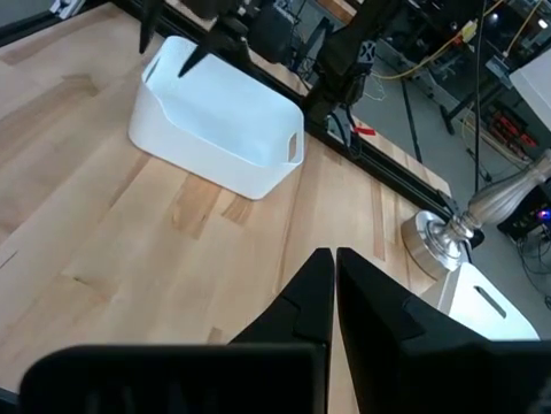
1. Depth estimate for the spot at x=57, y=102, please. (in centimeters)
It's roughly 41.0 centimeters from the lens.
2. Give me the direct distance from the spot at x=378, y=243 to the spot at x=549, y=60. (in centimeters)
My estimate is 32.5 centimeters.
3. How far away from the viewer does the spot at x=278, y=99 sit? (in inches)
I'd say 20.2 inches.
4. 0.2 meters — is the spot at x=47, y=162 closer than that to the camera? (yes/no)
no
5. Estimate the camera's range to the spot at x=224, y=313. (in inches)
14.2 inches, roughly.
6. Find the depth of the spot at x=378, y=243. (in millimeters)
Roughly 569 millimeters.
